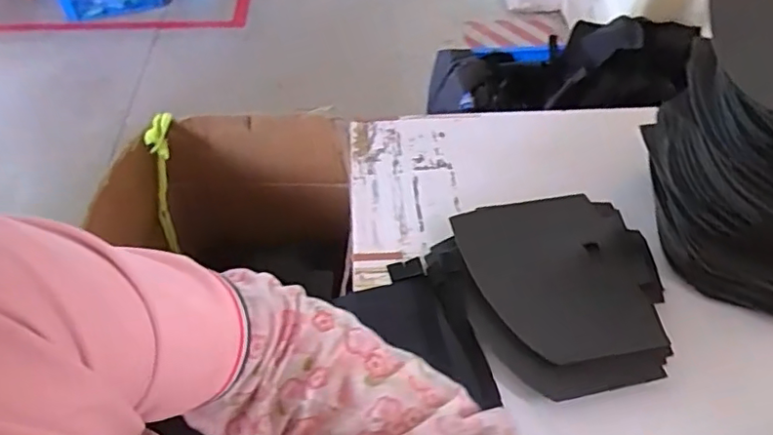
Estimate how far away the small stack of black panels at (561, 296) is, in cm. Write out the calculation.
Edges: (546, 199), (584, 396)
Real size: about 23.6 cm
Size in the image = sqrt((584 - 546)^2 + (396 - 199)^2) = 201 px
Focal length: about 570 px
Depth = focal length * real size / size in the image = 570 * 23.6 / 201 = 66.9 cm
